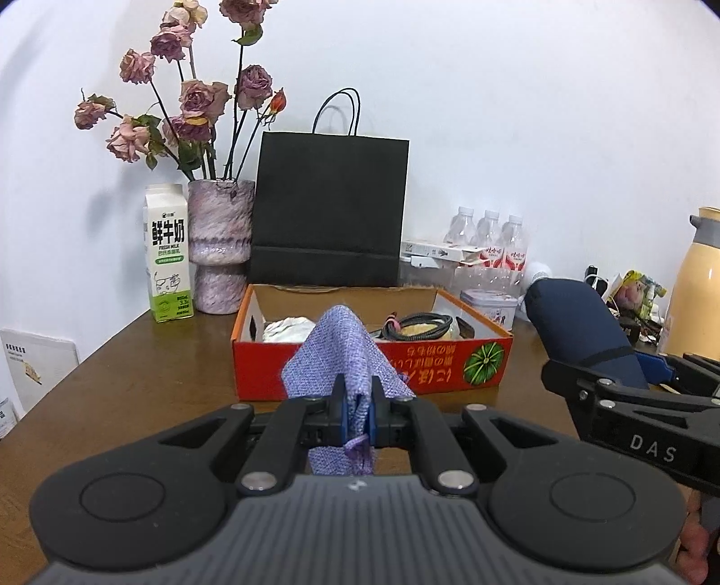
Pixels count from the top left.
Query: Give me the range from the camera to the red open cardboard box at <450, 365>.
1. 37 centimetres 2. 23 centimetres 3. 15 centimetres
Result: 1
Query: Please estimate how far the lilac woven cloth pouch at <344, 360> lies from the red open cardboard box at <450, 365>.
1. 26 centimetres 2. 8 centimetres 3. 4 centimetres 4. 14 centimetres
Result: 1
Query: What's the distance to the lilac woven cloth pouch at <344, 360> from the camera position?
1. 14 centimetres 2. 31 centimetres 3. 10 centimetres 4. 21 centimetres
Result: 1
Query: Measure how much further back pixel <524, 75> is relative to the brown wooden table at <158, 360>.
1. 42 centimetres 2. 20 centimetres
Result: 2
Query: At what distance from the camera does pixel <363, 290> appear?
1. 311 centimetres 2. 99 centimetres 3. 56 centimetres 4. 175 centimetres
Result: 3
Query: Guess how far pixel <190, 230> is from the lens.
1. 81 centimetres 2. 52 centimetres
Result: 2
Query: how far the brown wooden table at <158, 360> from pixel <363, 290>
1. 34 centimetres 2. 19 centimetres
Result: 1
